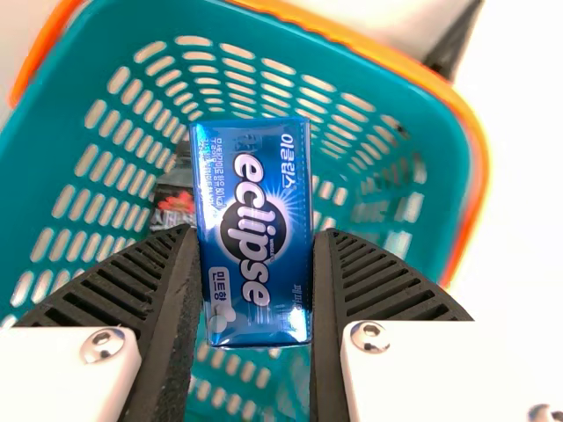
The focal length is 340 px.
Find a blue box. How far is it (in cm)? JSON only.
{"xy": [251, 163], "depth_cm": 10.9}
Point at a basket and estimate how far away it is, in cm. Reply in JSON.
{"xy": [185, 74], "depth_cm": 27.8}
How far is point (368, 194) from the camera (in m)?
0.318
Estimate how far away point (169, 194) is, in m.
0.306
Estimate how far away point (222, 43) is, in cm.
24.0
